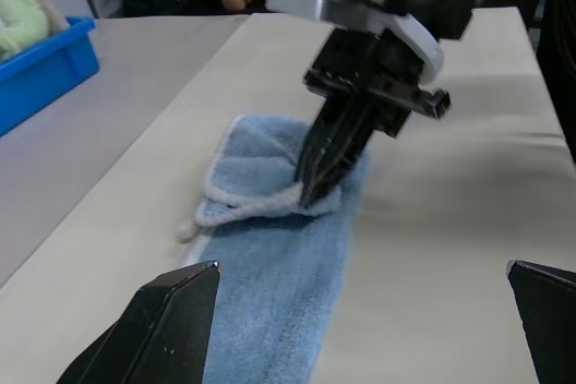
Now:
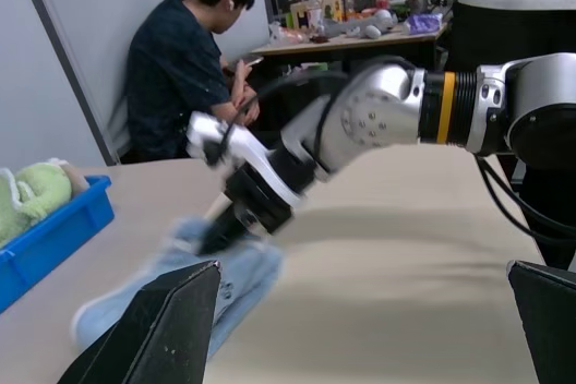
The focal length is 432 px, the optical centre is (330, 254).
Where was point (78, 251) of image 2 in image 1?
[59, 99]
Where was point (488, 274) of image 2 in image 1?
[503, 146]
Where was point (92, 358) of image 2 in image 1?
on the gripper
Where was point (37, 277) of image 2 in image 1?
[14, 120]
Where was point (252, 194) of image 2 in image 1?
moved
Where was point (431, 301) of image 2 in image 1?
[438, 167]
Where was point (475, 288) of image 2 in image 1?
[487, 158]
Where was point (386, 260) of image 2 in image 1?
hidden
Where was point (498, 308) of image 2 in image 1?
[509, 178]
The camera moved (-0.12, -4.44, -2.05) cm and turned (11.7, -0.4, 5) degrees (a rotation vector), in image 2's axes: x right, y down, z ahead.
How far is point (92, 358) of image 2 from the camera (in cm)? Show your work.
Same point in image 1: it moves with the camera, so can't triangulate
Depth by eye ≈ 6.4 cm
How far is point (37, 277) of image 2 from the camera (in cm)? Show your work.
Same point in image 1: (14, 120)
Lens distortion: too large to triangulate
Depth by eye ≈ 48.0 cm
